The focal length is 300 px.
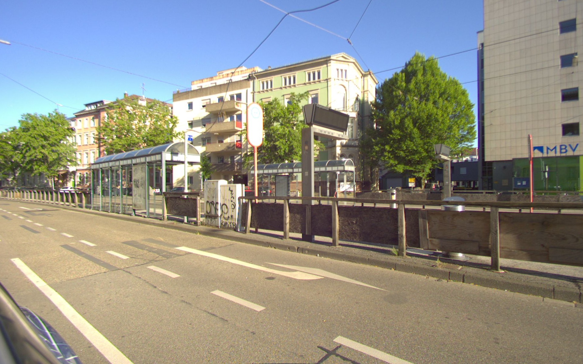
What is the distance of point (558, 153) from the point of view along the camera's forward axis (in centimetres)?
2968

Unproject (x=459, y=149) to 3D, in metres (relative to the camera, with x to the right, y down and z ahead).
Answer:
(16.51, -2.91, 28.94)

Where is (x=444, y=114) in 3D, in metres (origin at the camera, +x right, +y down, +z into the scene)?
(14.73, -6.01, 28.32)

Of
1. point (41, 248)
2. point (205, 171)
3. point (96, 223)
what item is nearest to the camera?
point (41, 248)

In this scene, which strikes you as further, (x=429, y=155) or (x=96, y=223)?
(x=429, y=155)

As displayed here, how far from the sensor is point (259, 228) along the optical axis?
813 cm

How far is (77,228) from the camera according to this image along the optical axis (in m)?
10.6

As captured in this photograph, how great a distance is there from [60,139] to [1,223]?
50.0m

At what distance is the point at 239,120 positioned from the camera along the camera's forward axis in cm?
4528

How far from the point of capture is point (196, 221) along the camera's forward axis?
453 inches

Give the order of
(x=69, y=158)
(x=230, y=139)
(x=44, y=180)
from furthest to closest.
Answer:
(x=44, y=180) → (x=69, y=158) → (x=230, y=139)

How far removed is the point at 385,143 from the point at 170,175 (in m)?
45.5

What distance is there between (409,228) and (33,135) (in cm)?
6383

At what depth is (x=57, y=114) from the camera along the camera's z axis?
57.0 metres

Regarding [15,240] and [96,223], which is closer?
[15,240]

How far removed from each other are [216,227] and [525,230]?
7.46m

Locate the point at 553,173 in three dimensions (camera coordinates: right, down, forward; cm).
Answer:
(2707, -80, 3082)

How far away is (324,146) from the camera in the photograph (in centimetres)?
3591

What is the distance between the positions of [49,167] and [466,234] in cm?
6875

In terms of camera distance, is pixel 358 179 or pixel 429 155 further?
pixel 358 179

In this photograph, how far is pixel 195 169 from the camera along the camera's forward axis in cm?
4543

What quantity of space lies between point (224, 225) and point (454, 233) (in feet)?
20.0

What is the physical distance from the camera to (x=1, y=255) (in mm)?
6616
